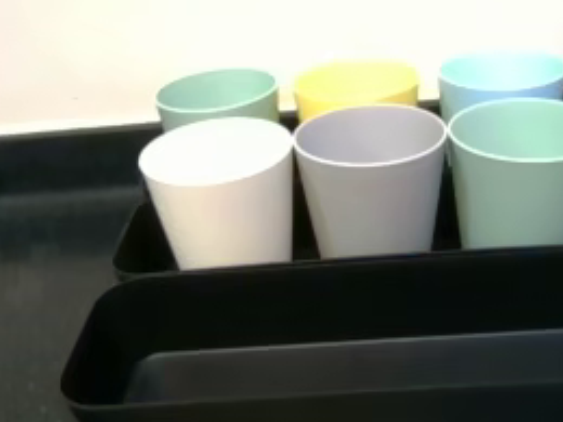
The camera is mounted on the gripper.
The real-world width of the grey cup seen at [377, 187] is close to 6 cm.
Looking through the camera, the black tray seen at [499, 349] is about 33 cm away.
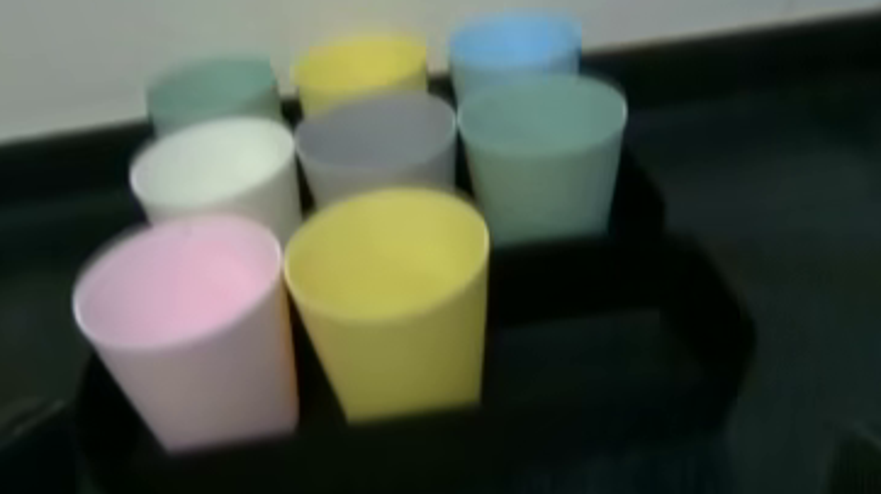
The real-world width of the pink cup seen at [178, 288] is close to 6 cm.
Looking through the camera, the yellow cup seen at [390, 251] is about 32 cm away.
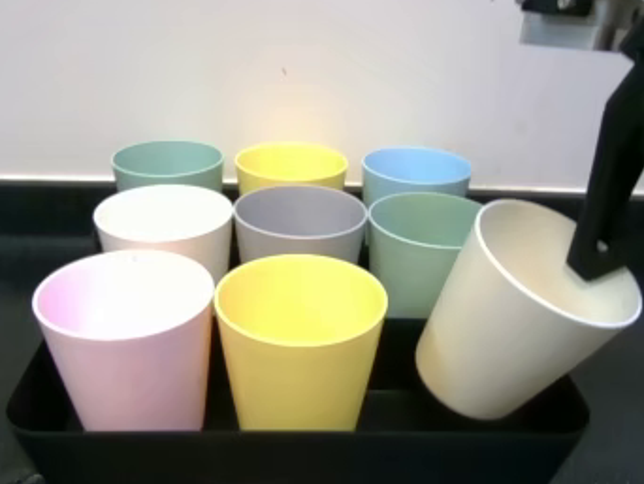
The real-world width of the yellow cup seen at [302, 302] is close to 6 cm.
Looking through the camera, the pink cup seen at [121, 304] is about 29 cm away.
